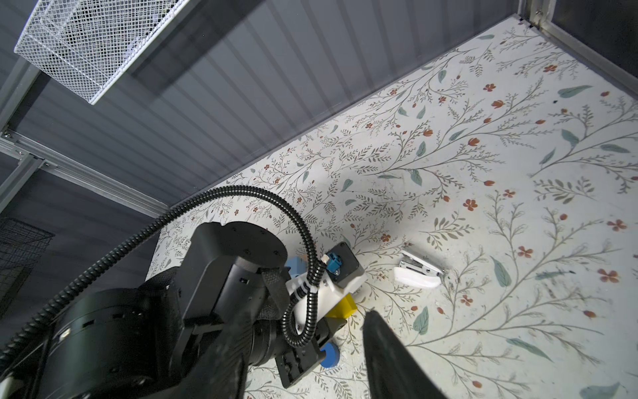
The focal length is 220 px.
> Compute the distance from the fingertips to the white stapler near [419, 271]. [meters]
The distance from the fingertips to the white stapler near [419, 271] is 0.261 meters.
